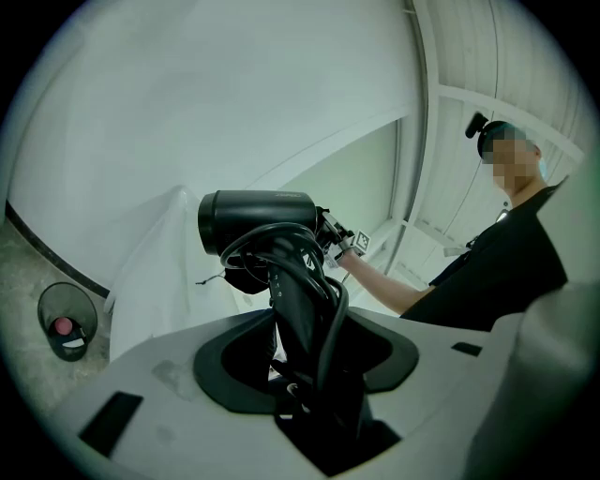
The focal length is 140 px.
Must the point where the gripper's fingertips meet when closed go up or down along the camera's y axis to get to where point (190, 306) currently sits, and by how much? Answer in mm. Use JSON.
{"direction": "down", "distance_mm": 53}

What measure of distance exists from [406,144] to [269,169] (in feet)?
5.11

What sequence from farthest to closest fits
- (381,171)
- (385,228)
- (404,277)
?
(404,277)
(385,228)
(381,171)

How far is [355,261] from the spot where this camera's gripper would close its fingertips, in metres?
0.35

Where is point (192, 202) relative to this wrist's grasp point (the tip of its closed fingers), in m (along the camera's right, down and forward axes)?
(-0.402, -0.186, 0.318)

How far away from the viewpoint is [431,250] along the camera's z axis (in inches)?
81.47

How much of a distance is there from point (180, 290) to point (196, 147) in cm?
47.0

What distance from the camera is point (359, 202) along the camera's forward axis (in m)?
1.38

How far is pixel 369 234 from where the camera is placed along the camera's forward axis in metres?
2.05

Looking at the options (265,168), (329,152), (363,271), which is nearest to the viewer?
(363,271)

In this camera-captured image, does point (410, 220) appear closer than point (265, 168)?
No

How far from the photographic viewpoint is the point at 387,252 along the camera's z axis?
113.91 inches

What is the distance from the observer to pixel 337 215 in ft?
4.23

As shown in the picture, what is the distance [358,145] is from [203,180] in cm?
108.0

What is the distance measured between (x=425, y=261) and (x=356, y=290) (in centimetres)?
174.1

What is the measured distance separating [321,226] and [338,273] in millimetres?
1618

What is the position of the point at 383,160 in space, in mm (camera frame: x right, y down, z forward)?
(850, -820, 1241)

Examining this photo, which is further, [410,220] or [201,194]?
[410,220]

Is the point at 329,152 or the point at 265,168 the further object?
the point at 329,152

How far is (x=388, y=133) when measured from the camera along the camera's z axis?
105.2 centimetres

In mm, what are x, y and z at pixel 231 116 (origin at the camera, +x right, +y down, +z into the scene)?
(-247, -428, 369)

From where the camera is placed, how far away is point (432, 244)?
1980 mm

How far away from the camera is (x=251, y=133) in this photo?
44.2 cm

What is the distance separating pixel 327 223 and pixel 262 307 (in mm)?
610

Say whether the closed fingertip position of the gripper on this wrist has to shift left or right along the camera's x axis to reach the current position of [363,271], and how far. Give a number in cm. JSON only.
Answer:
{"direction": "right", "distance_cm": 18.3}

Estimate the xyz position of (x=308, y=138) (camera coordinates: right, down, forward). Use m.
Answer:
(0.032, -0.467, 0.570)

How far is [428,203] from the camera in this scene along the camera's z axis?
1643 mm
